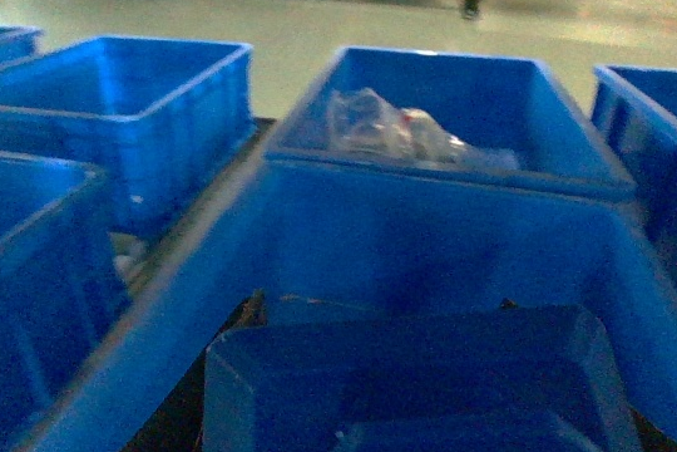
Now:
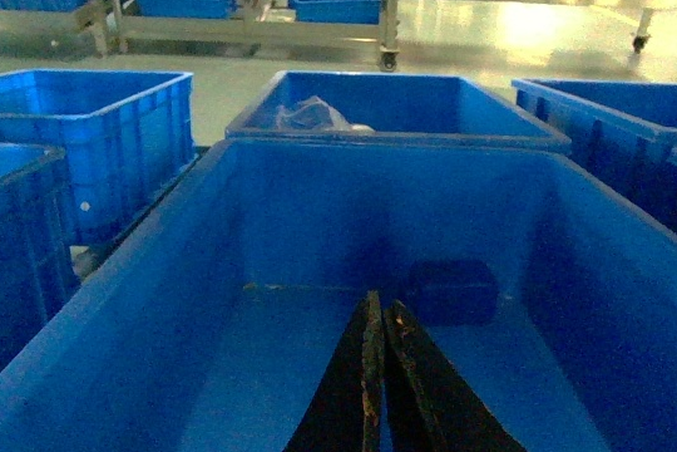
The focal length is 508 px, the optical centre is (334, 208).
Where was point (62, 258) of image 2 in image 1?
[104, 273]
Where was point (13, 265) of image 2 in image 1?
[57, 291]
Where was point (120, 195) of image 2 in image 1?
[172, 186]
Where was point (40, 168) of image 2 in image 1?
[82, 198]
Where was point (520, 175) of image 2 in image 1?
[573, 226]
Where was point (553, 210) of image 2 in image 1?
[604, 272]
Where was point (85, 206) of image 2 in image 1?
[137, 199]
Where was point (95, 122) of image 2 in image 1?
[146, 122]
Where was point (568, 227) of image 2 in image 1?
[616, 299]
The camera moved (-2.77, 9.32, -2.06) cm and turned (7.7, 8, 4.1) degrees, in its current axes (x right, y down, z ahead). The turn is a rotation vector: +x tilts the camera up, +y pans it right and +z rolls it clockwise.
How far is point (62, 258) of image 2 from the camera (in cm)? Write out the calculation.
In image 1: (104, 273)
Lens distortion: small
Corrected for the turn = (104, 273) rotated by (-7.7, -8, -4.1) degrees = (12, 373)
Parallax in y = 373 - 258 = 115 px
Pixels from centre = 373 - 208 = 165 px
Depth = (focal length * move down - pixels from centre * move ahead) / parallax = (508 * 9.32 - 165 * (-2.06)) / 115 = (4734.56 - (-339.9)) / 115 = 5074.46 / 115 = 44.1 cm
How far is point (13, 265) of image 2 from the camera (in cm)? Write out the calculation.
In image 1: (57, 291)
Lens distortion: small
Corrected for the turn = (57, 291) rotated by (-7.7, -8, -4.1) degrees = (-46, 400)
Parallax in y = 400 - 265 = 135 px
Pixels from centre = 400 - 208 = 192 px
Depth = (focal length * move down - pixels from centre * move ahead) / parallax = (508 * 9.32 - 192 * (-2.06)) / 135 = (4734.56 - (-395.52)) / 135 = 5130.08 / 135 = 38.0 cm
